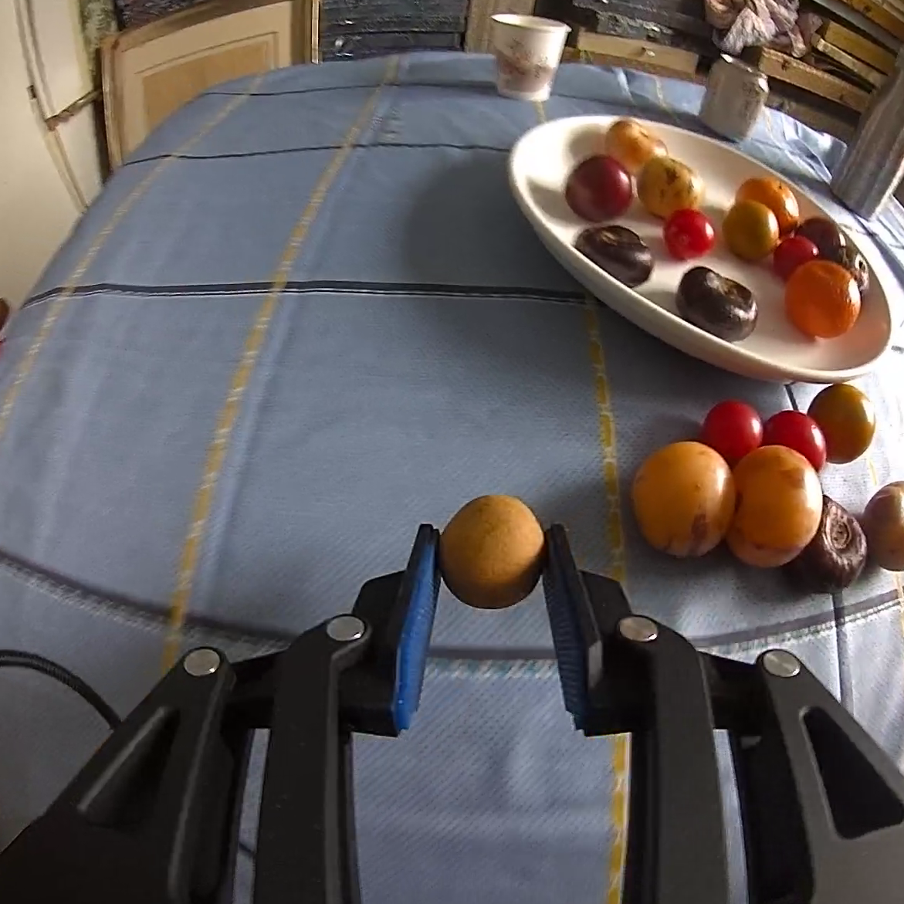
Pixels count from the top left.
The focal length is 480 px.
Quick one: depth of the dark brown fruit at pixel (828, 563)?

14.4 cm.

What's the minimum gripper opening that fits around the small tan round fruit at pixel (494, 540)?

2.5 cm.

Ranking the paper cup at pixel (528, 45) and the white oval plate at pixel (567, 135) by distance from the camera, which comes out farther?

The paper cup.

